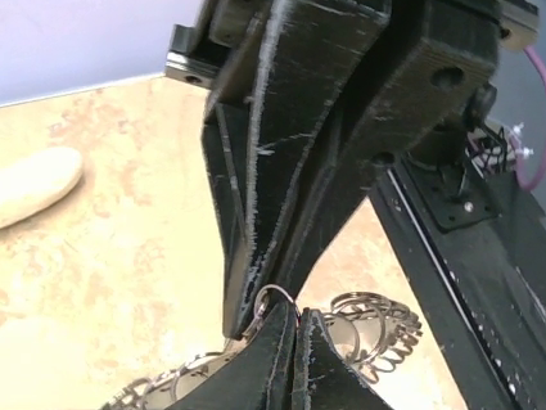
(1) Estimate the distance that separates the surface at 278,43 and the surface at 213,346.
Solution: 0.366 m
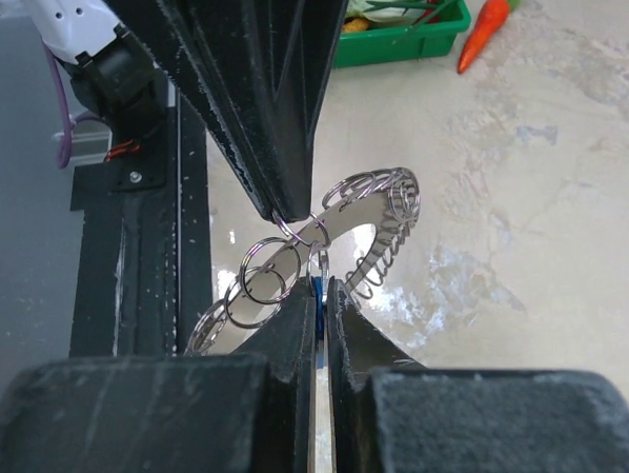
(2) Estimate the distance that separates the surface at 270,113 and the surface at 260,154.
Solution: 0.012 m
